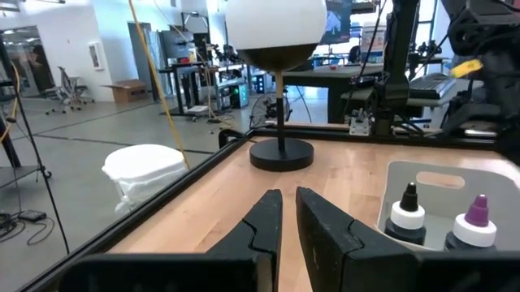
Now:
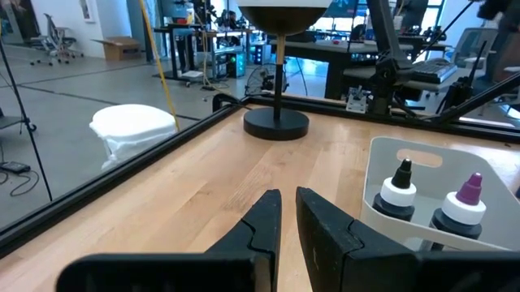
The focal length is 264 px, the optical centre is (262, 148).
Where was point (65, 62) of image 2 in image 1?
[77, 109]
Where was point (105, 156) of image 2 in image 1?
[118, 198]
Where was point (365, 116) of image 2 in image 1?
[369, 138]
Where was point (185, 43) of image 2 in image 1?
[189, 80]
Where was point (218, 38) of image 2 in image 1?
[220, 72]
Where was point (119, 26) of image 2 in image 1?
[126, 70]
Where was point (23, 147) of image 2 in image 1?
[39, 194]
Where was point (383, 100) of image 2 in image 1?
[385, 121]
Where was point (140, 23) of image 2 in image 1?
[145, 66]
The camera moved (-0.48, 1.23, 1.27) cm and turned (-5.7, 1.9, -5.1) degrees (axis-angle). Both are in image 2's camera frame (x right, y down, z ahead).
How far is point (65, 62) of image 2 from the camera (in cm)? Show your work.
Match in image 1: (77, 109)
Lens distortion: small
With the camera's turn undone = (77, 109) rotated by (5.7, -1.9, 5.1) degrees = (65, 63)
Parallax in y = 63 - 62 = 1 px, too small to triangulate
Depth by eye ≈ 521.7 cm
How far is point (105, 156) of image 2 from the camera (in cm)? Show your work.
Match in image 1: (118, 198)
Lens distortion: small
With the camera's turn undone = (118, 198) rotated by (5.7, -1.9, 5.1) degrees = (105, 159)
Parallax in y = 159 - 156 = 3 px, too small to triangulate
Depth by eye ≈ 212.0 cm
